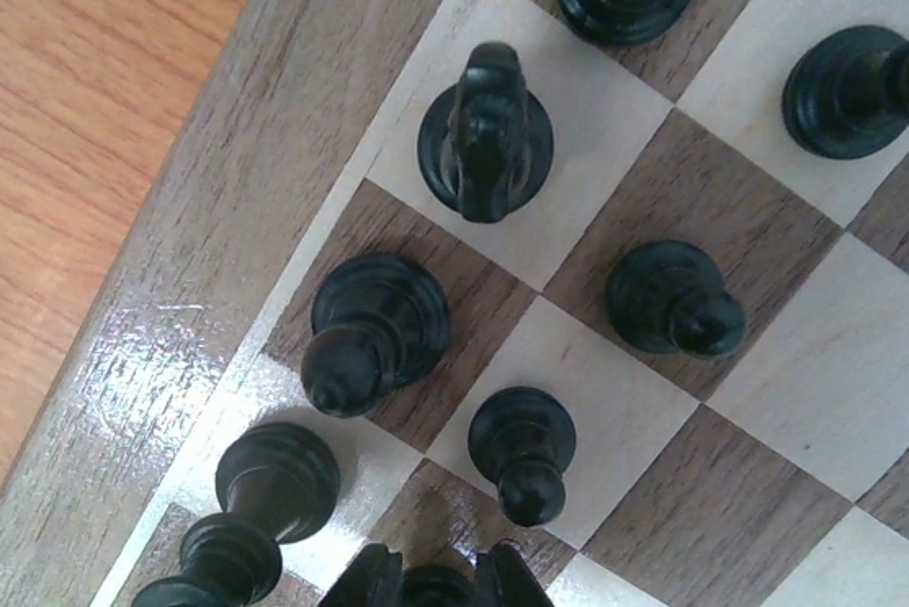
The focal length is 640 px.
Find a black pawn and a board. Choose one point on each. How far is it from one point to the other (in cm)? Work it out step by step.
Black pawn: pixel (854, 92), depth ~ 7.4 cm
Board: pixel (749, 555), depth ~ 10.1 cm
Difference across the image ~ 6.2 cm
Depth difference = 10.1 - 7.4 = 2.7 cm
Distance = sqrt(difference across the image**2 + depth difference**2) = sqrt(6.2**2 + 2.7**2) = 6.8 cm
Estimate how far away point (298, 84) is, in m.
0.087
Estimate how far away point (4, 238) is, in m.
0.119
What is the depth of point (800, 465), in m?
0.097
